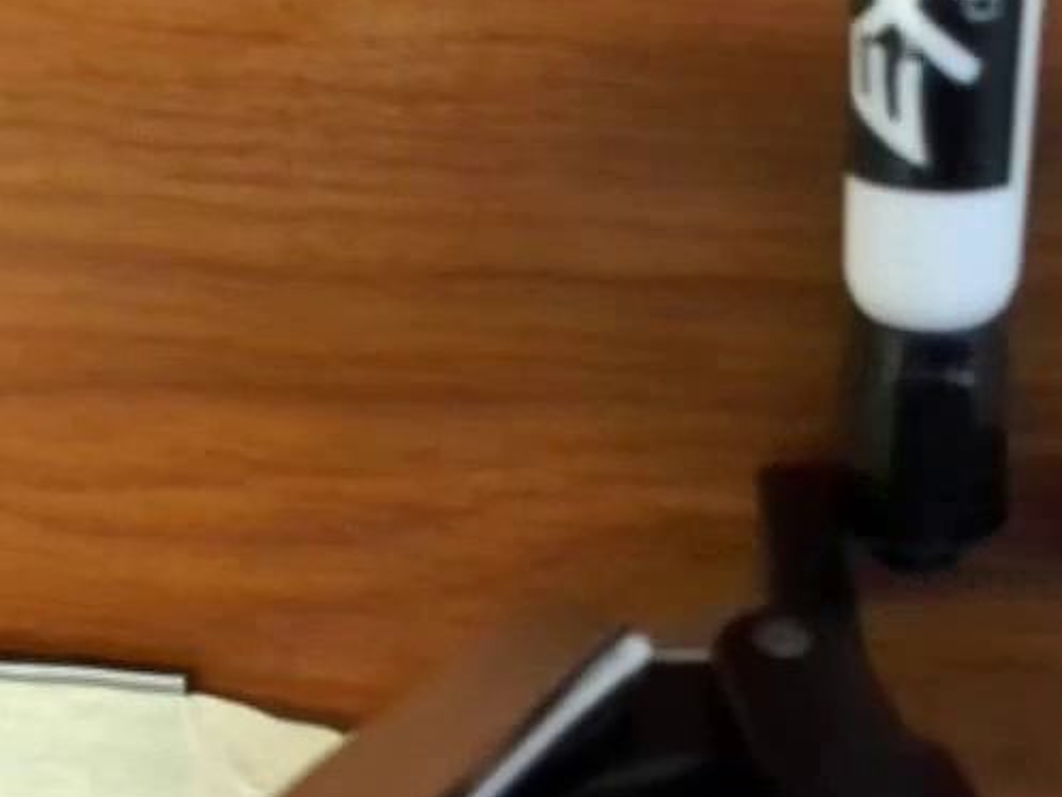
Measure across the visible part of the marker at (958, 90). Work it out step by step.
Physical size: about 1.7 cm
Endpoints: (847, 86), (1037, 94)
Size in the image = sqrt((1037 - 847)^2 + (94 - 86)^2) = 190 px
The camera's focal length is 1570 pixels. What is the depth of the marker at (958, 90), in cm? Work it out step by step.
Distance = focal length * physical size / size in the image = 1570 * 1.7 / 190 = 14.0 cm
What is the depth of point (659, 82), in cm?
15.6
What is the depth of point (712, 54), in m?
0.154
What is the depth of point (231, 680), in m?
0.189
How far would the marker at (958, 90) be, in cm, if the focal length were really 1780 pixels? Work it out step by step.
Distance = focal length * physical size / size in the image = 1780 * 1.7 / 190 = 15.9 cm
